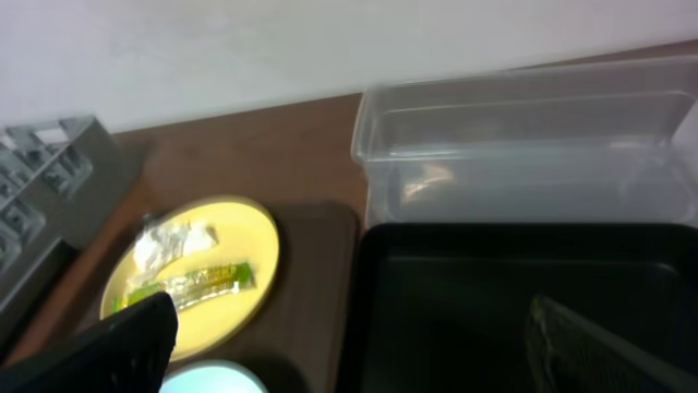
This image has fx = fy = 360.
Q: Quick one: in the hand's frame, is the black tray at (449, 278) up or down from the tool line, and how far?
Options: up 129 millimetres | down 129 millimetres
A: down 129 millimetres
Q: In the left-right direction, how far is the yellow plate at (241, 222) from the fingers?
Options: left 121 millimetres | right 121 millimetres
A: left 121 millimetres
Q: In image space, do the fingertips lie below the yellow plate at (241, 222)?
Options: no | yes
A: yes
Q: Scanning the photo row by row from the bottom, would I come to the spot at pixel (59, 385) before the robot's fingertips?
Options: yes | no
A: yes
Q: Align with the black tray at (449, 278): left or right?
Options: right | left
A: right
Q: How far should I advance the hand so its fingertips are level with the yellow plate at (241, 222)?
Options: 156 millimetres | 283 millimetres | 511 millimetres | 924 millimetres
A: 283 millimetres
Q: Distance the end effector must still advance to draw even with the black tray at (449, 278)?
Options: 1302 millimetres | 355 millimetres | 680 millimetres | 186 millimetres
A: 186 millimetres
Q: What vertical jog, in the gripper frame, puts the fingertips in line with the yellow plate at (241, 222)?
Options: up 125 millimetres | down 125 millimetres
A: down 125 millimetres
